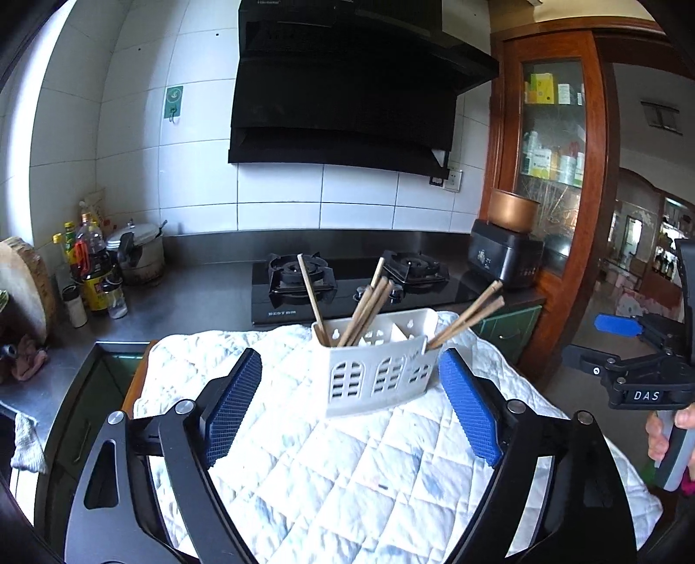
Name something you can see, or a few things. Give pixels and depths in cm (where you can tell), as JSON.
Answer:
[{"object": "white quilted cloth", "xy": [348, 469], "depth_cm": 28.7}, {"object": "wooden cabinet", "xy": [552, 173], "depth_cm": 88.6}, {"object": "white utensil holder", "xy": [376, 358], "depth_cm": 33.5}, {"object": "black gas hob", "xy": [356, 282]}]

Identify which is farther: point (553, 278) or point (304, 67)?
point (553, 278)

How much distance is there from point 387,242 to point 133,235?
0.999 metres

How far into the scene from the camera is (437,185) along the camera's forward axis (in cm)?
114.9

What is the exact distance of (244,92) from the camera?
0.681m

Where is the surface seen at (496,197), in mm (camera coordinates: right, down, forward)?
(581, -330, 917)

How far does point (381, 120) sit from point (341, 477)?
1.043 m

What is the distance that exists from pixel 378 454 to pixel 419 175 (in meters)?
1.097

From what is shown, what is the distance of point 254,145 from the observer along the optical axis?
80.6 cm

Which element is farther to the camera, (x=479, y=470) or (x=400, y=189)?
(x=400, y=189)

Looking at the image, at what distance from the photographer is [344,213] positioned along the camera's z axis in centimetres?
107.8

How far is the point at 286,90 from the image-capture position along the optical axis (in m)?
0.723

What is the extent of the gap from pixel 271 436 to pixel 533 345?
3.847ft

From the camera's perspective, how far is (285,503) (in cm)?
22.9

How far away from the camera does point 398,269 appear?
0.945 meters

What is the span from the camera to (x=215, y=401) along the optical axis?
0.075m

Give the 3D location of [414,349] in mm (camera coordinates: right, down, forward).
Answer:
(87, 94, 354)

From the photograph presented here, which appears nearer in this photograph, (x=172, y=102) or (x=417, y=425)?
(x=417, y=425)
